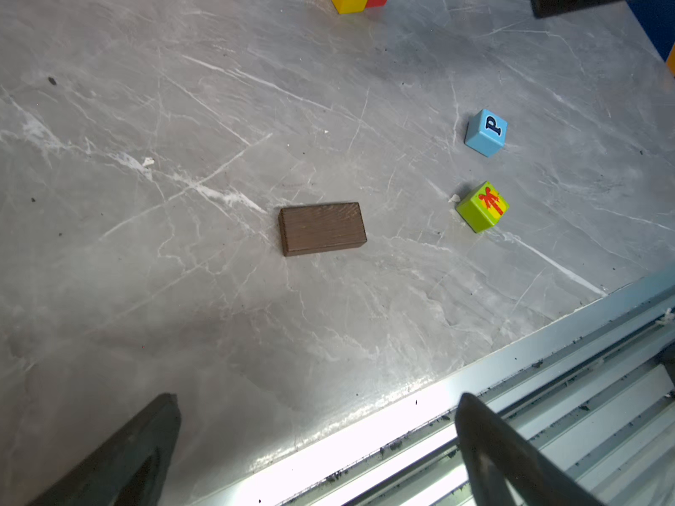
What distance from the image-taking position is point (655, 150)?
384 mm

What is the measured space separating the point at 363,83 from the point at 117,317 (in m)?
0.261

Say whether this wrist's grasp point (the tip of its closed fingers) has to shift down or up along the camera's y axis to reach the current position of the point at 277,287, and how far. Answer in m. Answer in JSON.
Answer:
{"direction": "up", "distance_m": 0.027}

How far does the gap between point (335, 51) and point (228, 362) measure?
10.45 inches

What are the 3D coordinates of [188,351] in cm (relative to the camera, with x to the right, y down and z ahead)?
(-9.1, 5.6, 16.9)

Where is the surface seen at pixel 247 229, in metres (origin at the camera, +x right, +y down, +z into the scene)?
(-0.064, -0.016, 0.198)

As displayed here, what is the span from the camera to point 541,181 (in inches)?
11.98

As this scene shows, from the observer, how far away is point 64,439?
0.463ft

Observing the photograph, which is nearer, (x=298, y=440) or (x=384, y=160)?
(x=298, y=440)

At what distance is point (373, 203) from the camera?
236mm

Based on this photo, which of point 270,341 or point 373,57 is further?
point 373,57

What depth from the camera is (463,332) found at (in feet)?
0.761

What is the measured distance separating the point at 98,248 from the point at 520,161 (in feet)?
1.214

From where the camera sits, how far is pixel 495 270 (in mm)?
257

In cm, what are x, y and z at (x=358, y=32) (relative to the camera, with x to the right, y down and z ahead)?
(2.0, -20.3, 27.9)

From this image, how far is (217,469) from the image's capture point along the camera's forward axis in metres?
0.160

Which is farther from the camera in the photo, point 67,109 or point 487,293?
point 487,293

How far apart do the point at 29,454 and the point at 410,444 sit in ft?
0.712

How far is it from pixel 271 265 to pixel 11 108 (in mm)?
193

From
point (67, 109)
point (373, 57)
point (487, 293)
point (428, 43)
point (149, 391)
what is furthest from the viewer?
point (428, 43)

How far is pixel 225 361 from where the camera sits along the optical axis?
0.570 ft

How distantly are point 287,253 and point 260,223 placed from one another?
3.1 cm

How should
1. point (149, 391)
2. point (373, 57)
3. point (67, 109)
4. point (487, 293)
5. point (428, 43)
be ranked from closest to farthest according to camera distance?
1. point (149, 391)
2. point (67, 109)
3. point (487, 293)
4. point (373, 57)
5. point (428, 43)

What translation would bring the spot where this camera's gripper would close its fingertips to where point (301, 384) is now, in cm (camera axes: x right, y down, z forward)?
(-1.7, 3.1, 9.0)

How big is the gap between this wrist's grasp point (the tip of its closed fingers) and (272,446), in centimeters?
10.2

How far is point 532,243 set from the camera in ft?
0.914

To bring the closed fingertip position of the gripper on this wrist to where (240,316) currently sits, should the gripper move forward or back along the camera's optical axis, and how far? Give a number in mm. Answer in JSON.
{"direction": "forward", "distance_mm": 88}
